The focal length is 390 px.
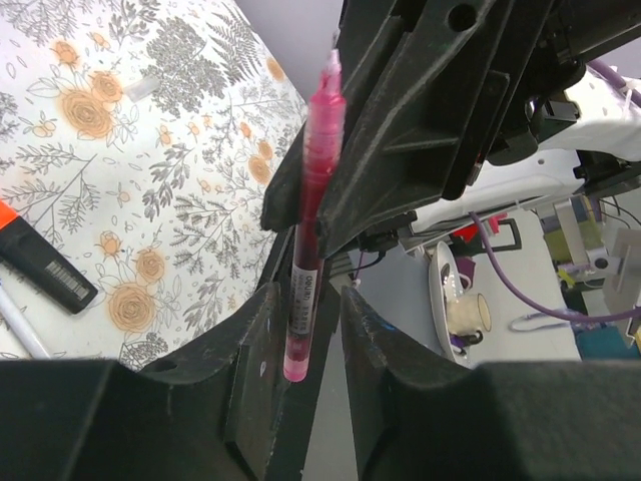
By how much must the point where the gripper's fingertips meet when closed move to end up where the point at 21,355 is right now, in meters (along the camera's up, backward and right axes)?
(-0.053, -0.098, -0.184)

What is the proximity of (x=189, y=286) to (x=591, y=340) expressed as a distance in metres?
2.570

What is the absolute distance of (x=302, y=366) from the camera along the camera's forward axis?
14.4cm

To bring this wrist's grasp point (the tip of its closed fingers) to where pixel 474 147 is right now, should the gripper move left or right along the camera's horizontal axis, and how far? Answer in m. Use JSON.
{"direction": "right", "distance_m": 0.062}

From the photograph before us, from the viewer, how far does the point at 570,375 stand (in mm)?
33

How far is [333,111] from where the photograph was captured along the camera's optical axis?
0.091 m

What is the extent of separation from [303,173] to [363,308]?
0.042 metres

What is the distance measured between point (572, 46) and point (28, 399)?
9.50 inches

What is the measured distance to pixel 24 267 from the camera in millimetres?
253

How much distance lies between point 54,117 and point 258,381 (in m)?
0.321

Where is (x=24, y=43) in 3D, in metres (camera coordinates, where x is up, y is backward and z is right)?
(0.159, -0.308, -0.229)

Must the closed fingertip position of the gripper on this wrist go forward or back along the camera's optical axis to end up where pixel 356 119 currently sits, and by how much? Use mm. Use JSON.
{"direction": "back", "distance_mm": 37}

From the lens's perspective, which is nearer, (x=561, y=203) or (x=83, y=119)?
(x=83, y=119)

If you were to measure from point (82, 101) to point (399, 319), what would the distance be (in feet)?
1.958

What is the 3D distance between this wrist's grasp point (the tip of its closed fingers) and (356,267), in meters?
0.502

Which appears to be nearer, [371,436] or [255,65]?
[371,436]

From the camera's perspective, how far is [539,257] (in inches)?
104.19

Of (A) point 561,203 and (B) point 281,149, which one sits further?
(A) point 561,203

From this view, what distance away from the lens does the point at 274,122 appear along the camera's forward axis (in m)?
0.582

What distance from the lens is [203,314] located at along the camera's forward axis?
375 mm

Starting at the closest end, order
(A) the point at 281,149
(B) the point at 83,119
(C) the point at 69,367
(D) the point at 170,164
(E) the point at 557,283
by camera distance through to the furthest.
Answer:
(C) the point at 69,367
(B) the point at 83,119
(D) the point at 170,164
(A) the point at 281,149
(E) the point at 557,283

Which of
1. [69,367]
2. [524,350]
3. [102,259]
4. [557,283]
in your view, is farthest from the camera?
[557,283]

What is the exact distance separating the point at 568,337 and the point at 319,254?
8.678ft

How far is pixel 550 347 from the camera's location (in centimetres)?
224.7

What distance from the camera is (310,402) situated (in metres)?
0.461

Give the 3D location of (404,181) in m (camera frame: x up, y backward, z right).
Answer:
(0.024, -0.149, 0.035)

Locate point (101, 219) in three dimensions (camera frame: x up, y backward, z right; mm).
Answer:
(20, -318, -172)
